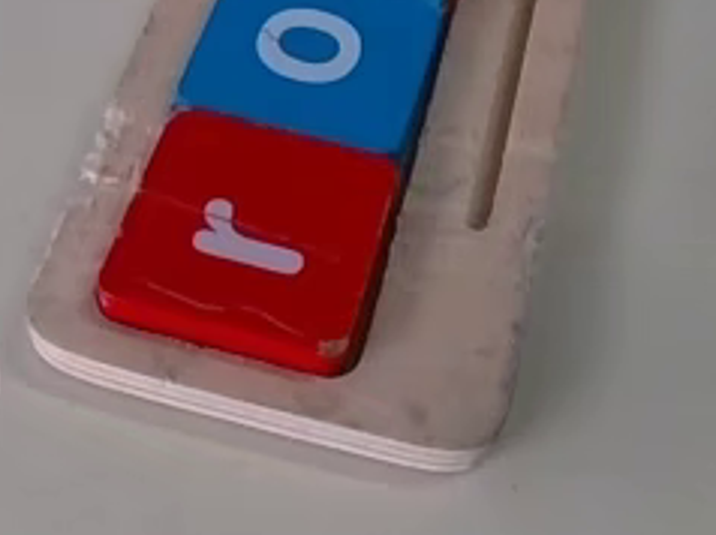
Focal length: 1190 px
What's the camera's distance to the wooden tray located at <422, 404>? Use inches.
About 5.5 inches from the camera.
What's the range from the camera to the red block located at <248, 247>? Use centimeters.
Close to 14.3 centimeters.
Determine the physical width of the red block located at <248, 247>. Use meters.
Close to 0.031 meters.
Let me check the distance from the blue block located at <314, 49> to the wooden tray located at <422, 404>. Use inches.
About 2.0 inches.
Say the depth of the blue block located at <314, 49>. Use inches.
Its depth is about 6.3 inches.
